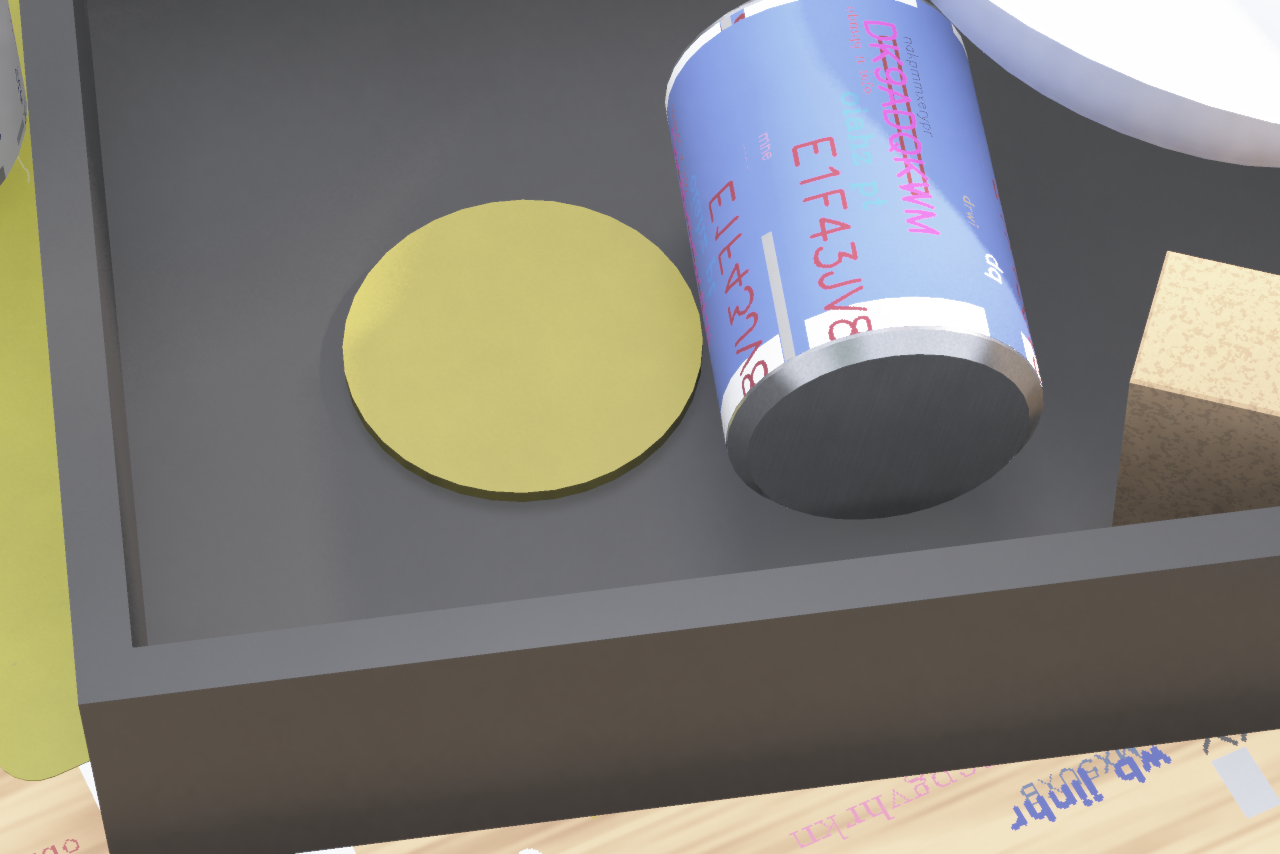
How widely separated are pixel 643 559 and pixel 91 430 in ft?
0.47

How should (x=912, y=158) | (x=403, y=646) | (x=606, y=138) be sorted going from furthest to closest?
(x=606, y=138) → (x=912, y=158) → (x=403, y=646)

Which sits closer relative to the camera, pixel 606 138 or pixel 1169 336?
pixel 1169 336

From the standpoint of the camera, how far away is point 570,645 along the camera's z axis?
3.407 ft

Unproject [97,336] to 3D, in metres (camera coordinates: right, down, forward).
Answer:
(-0.122, -0.020, 1.086)

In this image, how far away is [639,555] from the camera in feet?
3.73

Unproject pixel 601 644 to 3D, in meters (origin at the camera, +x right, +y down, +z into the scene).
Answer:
(-0.008, 0.047, 1.040)

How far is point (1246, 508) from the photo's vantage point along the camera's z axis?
1.10m

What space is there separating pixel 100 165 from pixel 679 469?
0.17 metres

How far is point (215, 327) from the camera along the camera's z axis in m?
1.18

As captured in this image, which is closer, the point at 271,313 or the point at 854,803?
the point at 854,803

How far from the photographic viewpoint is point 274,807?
107.7 cm

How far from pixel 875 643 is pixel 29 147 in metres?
0.28

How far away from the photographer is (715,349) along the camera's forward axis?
1.12 m

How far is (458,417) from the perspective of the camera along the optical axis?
1155 mm

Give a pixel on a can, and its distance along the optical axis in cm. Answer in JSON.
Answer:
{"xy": [851, 256], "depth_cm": 109.3}

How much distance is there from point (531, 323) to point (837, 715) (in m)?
0.15

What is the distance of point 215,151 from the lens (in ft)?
3.96
